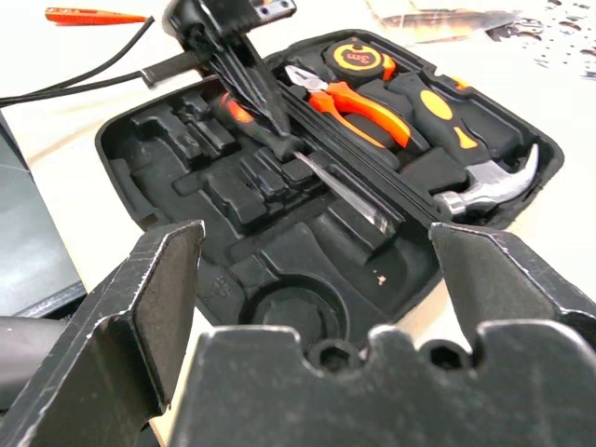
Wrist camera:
> Which is the more faraway one, the point at (405, 61) or the point at (135, 295)?
point at (405, 61)
> Which is nearer to the camera, would you say: the point at (246, 74) or the point at (550, 95)?
point at (246, 74)
> Looking at this photo, is the point at (362, 114) or the point at (290, 372) farther from where the picture was taken?
point at (362, 114)
